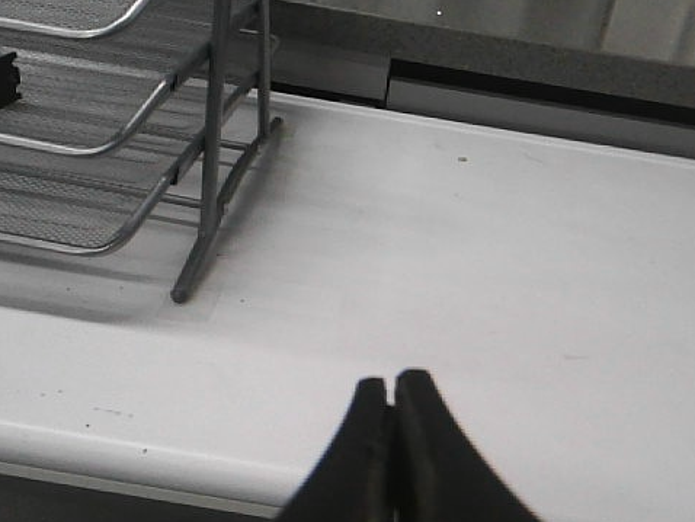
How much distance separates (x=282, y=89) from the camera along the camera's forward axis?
28.61 inches

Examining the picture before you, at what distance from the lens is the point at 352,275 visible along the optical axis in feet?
1.582

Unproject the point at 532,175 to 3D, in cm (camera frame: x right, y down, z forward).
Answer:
(16.9, -7.8, 63.7)

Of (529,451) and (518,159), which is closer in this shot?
(529,451)

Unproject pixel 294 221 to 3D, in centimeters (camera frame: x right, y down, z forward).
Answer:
(-3.9, -2.9, 53.4)

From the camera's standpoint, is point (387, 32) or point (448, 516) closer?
point (448, 516)

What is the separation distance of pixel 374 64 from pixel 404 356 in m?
0.373

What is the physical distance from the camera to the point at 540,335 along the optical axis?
0.444 m

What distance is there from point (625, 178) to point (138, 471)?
49.9 cm

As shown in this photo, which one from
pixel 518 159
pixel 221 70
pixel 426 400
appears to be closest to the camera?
pixel 426 400

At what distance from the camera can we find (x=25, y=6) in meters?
0.368

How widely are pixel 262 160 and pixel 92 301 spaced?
0.223 meters

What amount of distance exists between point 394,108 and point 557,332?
35.0cm

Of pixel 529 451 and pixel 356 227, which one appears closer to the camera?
pixel 529 451

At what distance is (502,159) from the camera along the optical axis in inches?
26.01

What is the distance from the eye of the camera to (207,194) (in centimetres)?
46.9

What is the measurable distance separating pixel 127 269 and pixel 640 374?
0.324m

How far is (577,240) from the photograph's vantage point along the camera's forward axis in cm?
54.8

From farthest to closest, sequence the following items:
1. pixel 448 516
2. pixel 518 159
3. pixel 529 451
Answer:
pixel 518 159 → pixel 529 451 → pixel 448 516

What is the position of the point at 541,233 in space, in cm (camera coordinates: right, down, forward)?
(15.3, -2.2, 55.1)

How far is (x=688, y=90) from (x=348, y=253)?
15.42 inches

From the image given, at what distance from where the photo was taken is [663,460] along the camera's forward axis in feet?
1.198

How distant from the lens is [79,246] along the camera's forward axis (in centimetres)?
40.2
